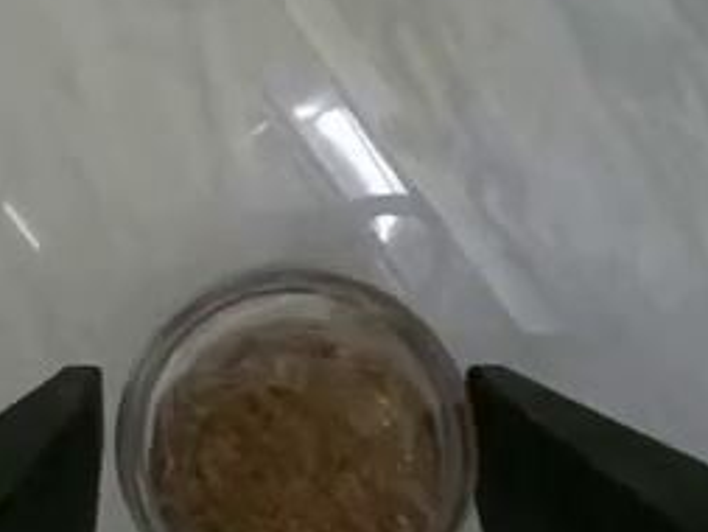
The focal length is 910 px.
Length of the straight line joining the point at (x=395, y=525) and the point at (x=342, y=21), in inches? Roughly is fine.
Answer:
Roughly 3 in in a straight line.
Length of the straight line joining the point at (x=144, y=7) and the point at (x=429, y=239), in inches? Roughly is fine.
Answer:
Roughly 2 in in a straight line.
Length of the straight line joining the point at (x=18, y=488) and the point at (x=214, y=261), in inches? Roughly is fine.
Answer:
Roughly 3 in in a straight line.
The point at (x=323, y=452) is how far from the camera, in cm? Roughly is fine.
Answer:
9 cm.
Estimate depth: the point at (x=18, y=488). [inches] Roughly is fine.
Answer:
Around 3 in.
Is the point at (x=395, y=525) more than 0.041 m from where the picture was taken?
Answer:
Yes.
